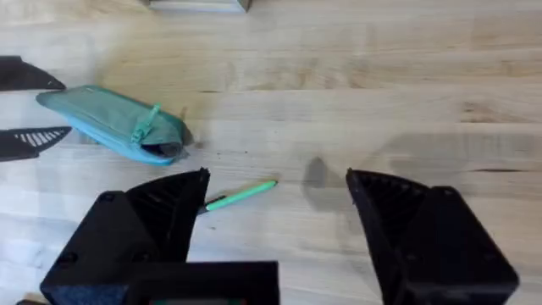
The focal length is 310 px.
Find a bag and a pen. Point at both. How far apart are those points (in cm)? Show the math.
Bag: at (129, 125), depth ≈ 42.9 cm
Pen: at (224, 200), depth ≈ 46.4 cm
Difference across the image ≈ 16.7 cm
Depth difference = 46.4 - 42.9 = 3.5 cm
Distance = sqrt(difference across the image^2 + depth difference^2) = sqrt(16.7^2 + 3.5^2) = 17.1 cm
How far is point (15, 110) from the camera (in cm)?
60.6
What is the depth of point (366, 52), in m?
0.423
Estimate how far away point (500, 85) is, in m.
0.376
